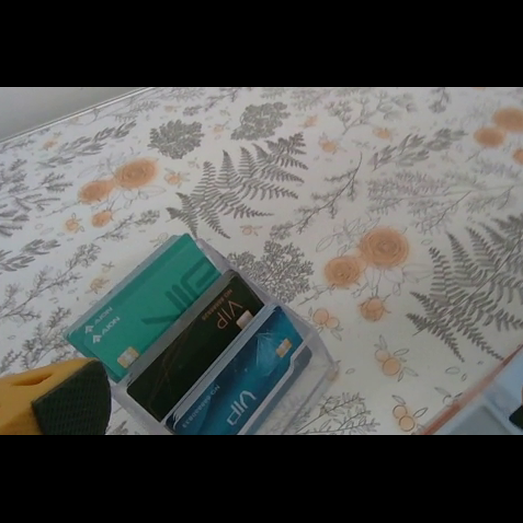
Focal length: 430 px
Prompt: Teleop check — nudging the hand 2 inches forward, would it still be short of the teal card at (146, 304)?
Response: Yep.

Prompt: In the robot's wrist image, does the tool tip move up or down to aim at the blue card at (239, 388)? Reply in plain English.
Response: Direction: down.

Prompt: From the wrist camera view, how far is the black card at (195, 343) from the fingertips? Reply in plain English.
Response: Estimated at 7.2 inches.

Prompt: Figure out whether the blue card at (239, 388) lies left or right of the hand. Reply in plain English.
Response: Pretty sure it's left.

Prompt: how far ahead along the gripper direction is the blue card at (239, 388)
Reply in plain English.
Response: 4.6 inches along the approach axis.

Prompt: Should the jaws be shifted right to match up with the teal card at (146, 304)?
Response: Nope.

